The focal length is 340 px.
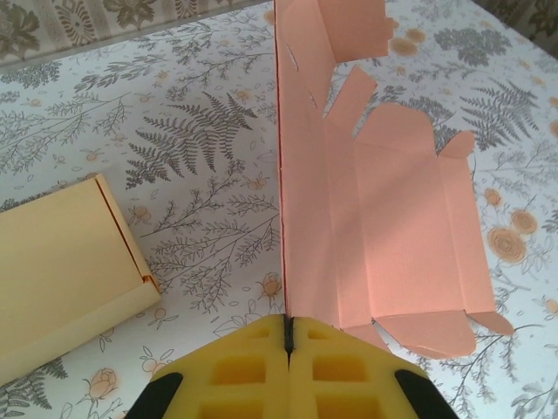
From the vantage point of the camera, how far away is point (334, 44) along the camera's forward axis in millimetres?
210

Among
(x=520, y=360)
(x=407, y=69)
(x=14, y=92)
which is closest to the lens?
(x=520, y=360)

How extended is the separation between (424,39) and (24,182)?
1.747ft

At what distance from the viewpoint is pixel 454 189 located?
0.30m

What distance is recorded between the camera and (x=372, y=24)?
0.21m

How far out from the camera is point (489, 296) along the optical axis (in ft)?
0.96

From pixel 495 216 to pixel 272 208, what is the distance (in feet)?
0.77

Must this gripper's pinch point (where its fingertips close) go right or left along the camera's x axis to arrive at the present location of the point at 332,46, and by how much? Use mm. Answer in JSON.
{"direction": "right", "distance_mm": 30}

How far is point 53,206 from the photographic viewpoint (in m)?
0.25

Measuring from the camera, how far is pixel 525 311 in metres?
0.30

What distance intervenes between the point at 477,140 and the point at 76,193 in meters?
0.43

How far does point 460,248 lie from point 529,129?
253mm

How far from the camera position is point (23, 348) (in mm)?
205

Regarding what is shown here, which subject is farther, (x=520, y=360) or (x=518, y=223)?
(x=518, y=223)

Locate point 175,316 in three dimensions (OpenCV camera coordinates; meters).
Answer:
(-0.083, 0.083, 0.265)

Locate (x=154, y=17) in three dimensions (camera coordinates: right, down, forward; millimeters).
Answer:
(-170, -258, 450)

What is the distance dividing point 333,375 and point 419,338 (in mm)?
206

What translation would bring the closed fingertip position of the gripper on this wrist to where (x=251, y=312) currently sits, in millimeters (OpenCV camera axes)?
(-26, 49, 180)

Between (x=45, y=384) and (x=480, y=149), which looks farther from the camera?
(x=480, y=149)

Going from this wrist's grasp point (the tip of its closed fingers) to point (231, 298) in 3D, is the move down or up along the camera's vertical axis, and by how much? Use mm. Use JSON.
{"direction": "down", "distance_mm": 38}

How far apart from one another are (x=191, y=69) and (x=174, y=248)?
229 millimetres

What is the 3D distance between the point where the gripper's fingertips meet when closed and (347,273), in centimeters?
14.5

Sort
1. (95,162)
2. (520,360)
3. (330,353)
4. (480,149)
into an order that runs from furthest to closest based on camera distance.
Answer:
(480,149)
(95,162)
(520,360)
(330,353)

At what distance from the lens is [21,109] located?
342 mm

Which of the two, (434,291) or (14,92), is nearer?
(434,291)

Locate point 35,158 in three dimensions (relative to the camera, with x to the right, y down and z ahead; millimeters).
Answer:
(-233, -49, 317)

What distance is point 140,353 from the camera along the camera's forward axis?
0.816 feet
